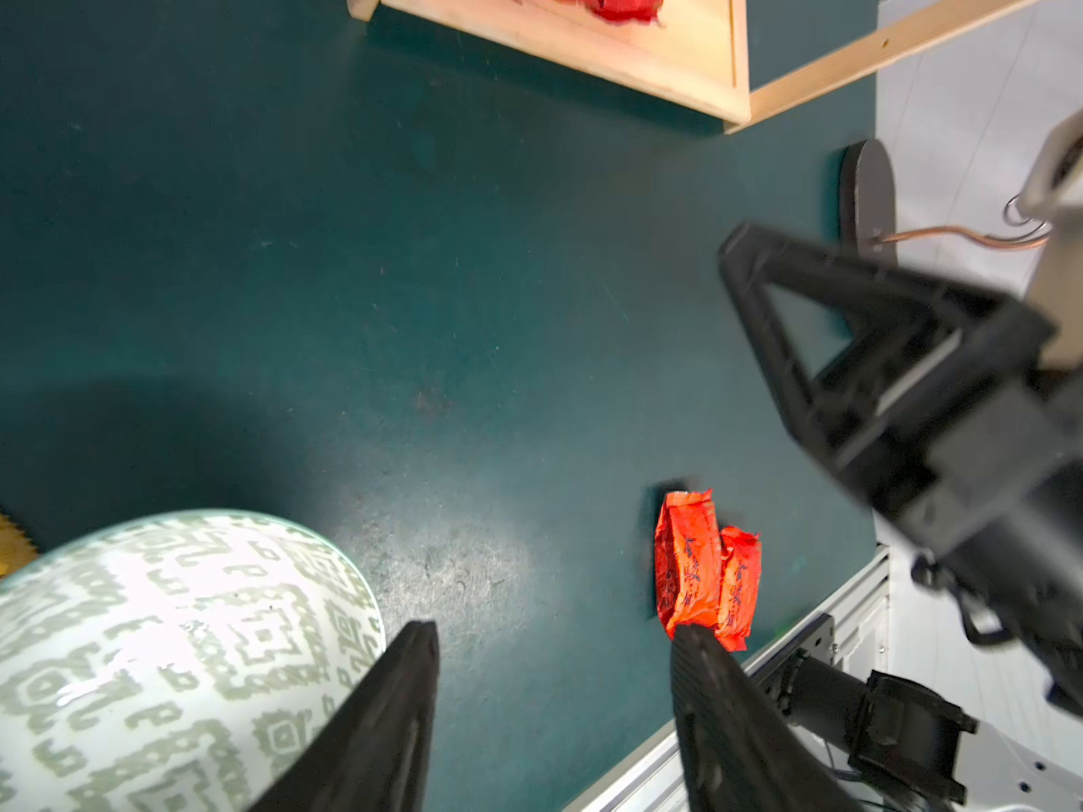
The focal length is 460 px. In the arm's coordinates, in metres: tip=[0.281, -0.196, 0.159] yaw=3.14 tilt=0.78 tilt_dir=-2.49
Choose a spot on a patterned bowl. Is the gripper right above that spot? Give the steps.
Patterned bowl: pixel (142, 674)
Where the gripper would land: (360, 503)
Gap right in the image ≈ -0.075 m
Gap up in the image ≈ -0.043 m
Image right, in the arm's axes = (cos(yaw), sin(yaw)) = (cos(3.14), sin(3.14)) = (-1.000, 0.002)
Image up, in the arm's axes = (-sin(yaw), cos(yaw)) = (-0.002, -1.000)
Move = gap right * image right + gap up * image up = -0.075 * (-1.000, 0.002) + (-0.043) * (-0.002, -1.000) = (0.075, 0.043) m
Target = tip + move = (0.281, -0.196) + (0.075, 0.043) = (0.356, -0.153) m
Distance to move = sqrt(0.075^2 + 0.043^2) = 0.086 m
Lined up (within 0.02 m)? 0.086 >= 0.02, so no
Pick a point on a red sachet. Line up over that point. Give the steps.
Red sachet: pixel (688, 548)
Where the gripper would land: (360, 503)
Gap right in the image ≈ 0.219 m
Gap up in the image ≈ -0.062 m
Image right, in the arm's axes = (cos(yaw), sin(yaw)) = (cos(3.14), sin(3.14)) = (-1.000, 0.002)
Image up, in the arm's axes = (-sin(yaw), cos(yaw)) = (-0.002, -1.000)
Move = gap right * image right + gap up * image up = 0.219 * (-1.000, 0.002) + (-0.062) * (-0.002, -1.000) = (-0.219, 0.062) m
Target = tip + move = (0.281, -0.196) + (-0.219, 0.062) = (0.062, -0.134) m
Distance to move = sqrt((-0.219)^2 + 0.062^2) = 0.228 m
Lined up before moving (within 0.02 m)? 0.228 >= 0.02, so no
